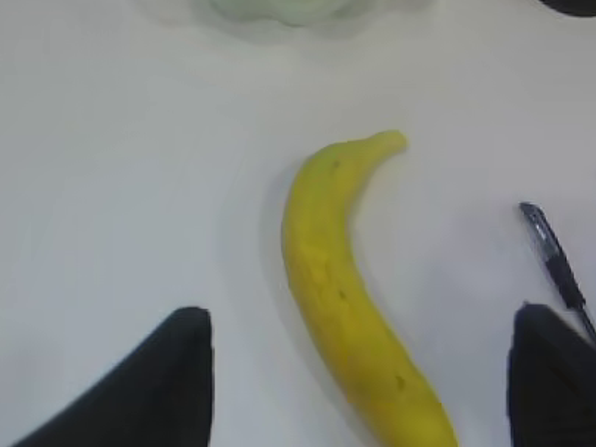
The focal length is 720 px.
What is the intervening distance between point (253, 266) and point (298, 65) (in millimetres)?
148

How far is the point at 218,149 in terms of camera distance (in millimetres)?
447

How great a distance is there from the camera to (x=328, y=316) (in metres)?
0.363

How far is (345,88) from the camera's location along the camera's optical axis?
47.2 centimetres

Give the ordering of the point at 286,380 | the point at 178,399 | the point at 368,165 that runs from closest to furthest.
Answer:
1. the point at 178,399
2. the point at 286,380
3. the point at 368,165

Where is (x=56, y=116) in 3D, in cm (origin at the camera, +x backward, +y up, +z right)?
(-45.2, 6.6, -14.7)

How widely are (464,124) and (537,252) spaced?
0.097 m

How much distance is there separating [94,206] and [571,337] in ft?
1.178

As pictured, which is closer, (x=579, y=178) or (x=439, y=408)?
(x=439, y=408)

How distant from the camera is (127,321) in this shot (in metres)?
0.397

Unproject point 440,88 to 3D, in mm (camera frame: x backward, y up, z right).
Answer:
(-475, 90, 96)

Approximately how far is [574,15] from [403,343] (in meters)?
0.287

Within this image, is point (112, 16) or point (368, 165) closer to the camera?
point (368, 165)

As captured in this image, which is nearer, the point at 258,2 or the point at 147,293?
the point at 147,293

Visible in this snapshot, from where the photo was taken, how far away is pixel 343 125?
1.504 ft

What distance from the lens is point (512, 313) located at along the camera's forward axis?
40.7cm

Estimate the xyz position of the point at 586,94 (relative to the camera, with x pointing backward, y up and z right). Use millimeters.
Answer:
(-480, 88, 197)

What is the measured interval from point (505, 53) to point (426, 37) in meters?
0.057

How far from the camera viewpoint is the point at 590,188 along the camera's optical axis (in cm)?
44.6

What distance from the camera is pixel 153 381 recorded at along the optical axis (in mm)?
95

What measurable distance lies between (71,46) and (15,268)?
156 mm

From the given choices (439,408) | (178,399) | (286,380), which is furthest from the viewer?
(286,380)

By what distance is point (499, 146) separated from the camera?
457 mm
